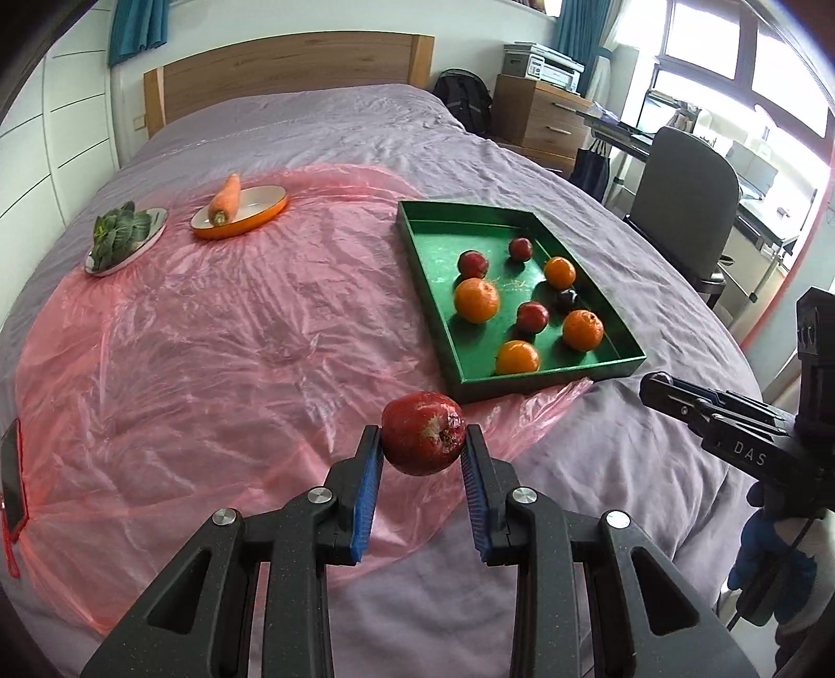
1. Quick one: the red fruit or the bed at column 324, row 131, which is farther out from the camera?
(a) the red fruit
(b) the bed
(b) the bed
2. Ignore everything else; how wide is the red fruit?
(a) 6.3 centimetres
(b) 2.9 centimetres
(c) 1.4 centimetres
(b) 2.9 centimetres
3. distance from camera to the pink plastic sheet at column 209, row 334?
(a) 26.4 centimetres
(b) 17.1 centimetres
(a) 26.4 centimetres
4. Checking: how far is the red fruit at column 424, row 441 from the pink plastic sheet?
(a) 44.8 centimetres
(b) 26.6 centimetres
(b) 26.6 centimetres
